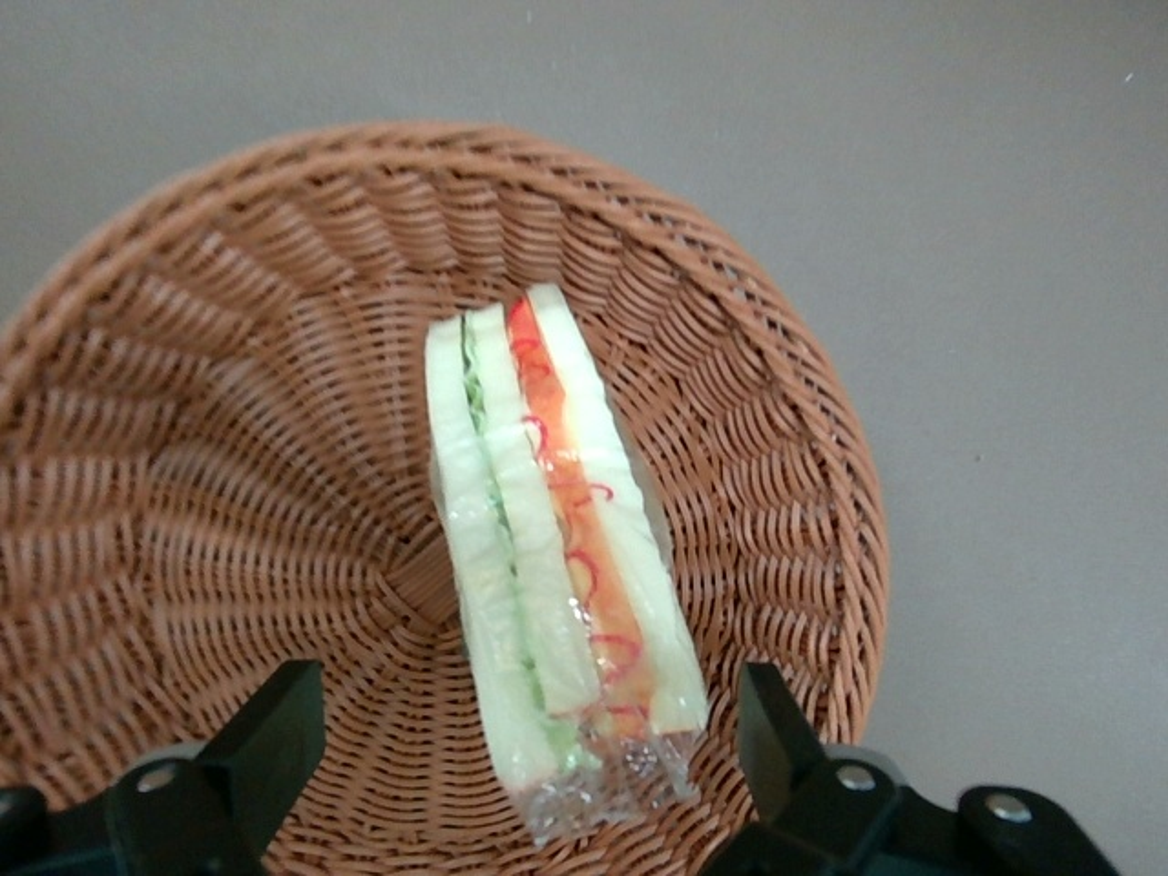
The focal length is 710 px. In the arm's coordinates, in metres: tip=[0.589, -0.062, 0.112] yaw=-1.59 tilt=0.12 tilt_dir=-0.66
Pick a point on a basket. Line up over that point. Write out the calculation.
Basket: pixel (216, 510)
Going straight down, the gripper lands at: (536, 674)
Offset right in the picture: about -0.114 m
Offset up in the picture: about 0.026 m
Picture right, in the arm's axes = (cos(yaw), sin(yaw)) = (cos(-1.59), sin(-1.59)) = (-0.019, -1.000)
Picture up, in the arm's axes = (-sin(yaw), cos(yaw)) = (1.000, -0.019)
Move = offset right * picture right + offset up * picture up = -0.114 * (-0.019, -1.000) + 0.026 * (1.000, -0.019) = (0.028, 0.114) m
Target = tip + move = (0.589, -0.062) + (0.028, 0.114) = (0.617, 0.052) m
Length of the move = sqrt(0.028^2 + 0.114^2) = 0.117 m
Lined up already (within 0.02 m)? 0.117 >= 0.02, so no
